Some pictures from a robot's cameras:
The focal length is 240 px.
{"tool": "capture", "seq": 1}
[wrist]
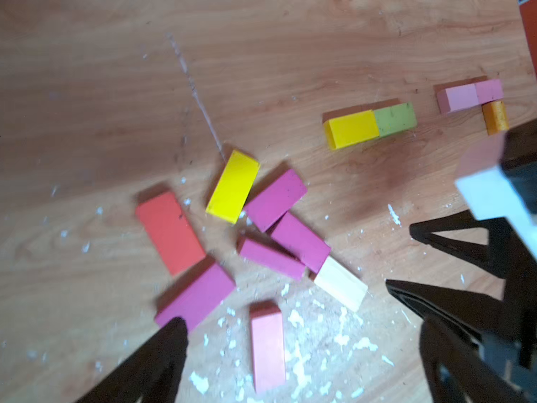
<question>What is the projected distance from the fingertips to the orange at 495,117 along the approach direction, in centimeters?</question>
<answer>29.8cm.</answer>
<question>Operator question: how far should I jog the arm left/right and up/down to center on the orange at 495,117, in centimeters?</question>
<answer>Right: 28.4cm / up: 2.2cm.</answer>
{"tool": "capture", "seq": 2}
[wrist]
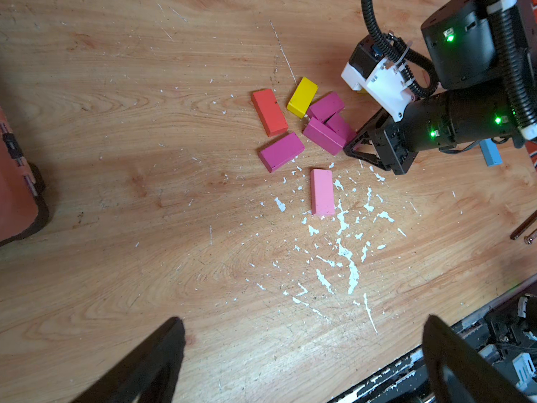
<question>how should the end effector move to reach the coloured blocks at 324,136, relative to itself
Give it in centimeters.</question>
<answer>Right: 3.1cm / up: 0.1cm / forward: 27.8cm.</answer>
